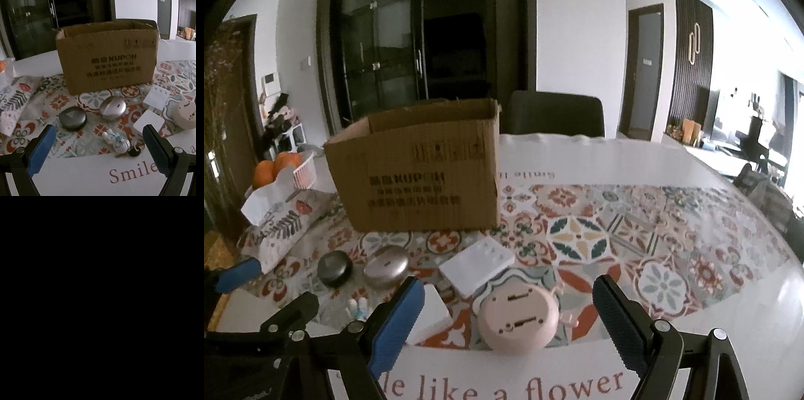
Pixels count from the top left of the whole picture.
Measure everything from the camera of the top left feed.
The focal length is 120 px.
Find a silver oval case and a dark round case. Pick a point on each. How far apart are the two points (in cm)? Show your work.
Silver oval case: pixel (112, 108), depth: about 23.0 cm
Dark round case: pixel (72, 118), depth: about 22.2 cm
Gap across the image: about 7.9 cm
Depth gap = 23.0 - 22.2 = 0.8 cm
Straight-line distance = sqrt(gap across the image^2 + depth gap^2) = sqrt(7.9^2 + 0.8^2) = 7.9 cm
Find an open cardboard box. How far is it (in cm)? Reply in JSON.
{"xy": [108, 56], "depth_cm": 24.6}
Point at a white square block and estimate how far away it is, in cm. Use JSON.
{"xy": [148, 118], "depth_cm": 20.8}
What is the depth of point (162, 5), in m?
2.306
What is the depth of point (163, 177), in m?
0.138
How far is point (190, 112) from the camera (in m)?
0.187
